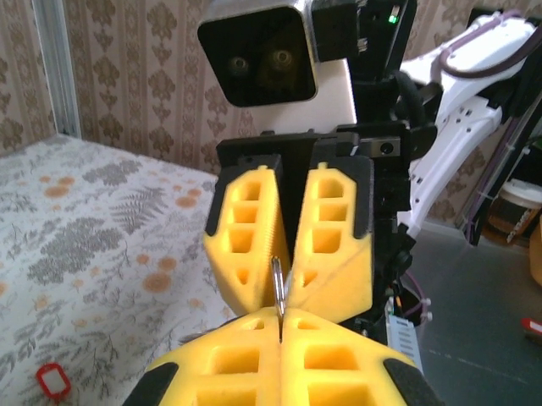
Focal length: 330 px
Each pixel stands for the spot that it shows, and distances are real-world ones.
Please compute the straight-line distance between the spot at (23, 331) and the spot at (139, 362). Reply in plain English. I'd say 14.4 cm.
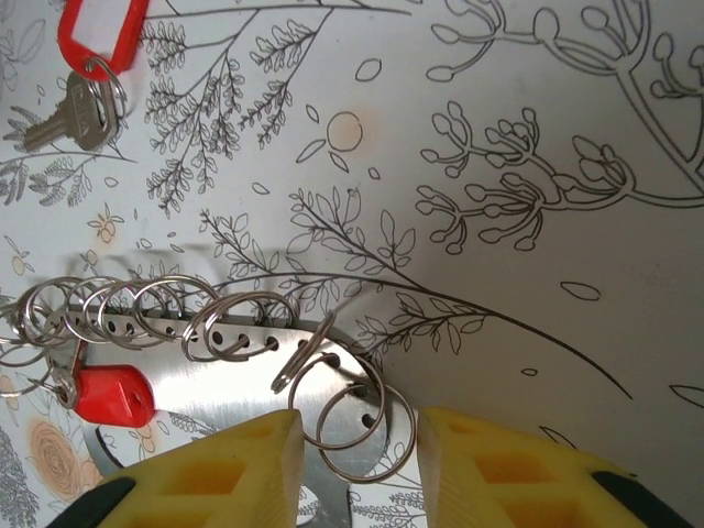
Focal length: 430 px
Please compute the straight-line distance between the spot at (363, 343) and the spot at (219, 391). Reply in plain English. I'd say 5.4 cm.
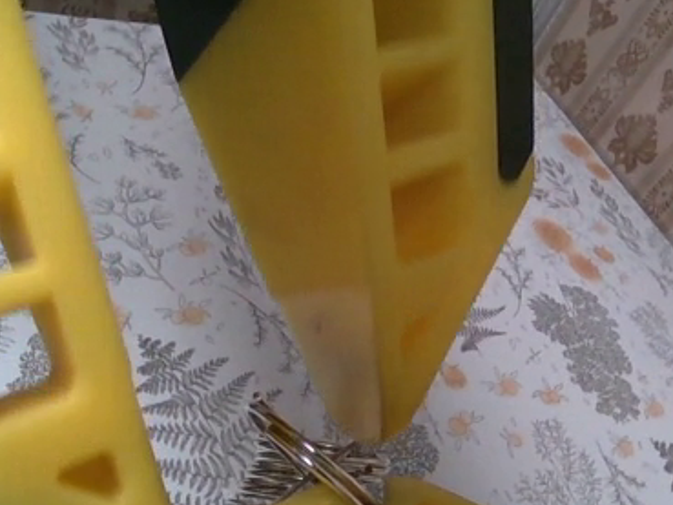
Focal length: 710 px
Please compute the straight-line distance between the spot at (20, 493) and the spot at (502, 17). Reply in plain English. I'd say 6.9 cm.
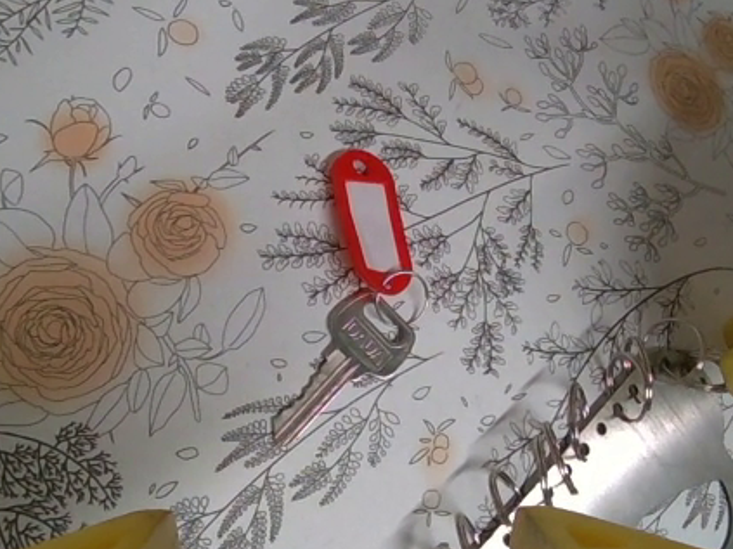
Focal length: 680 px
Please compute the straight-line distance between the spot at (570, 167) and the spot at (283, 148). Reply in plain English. I'd say 10.9 cm.
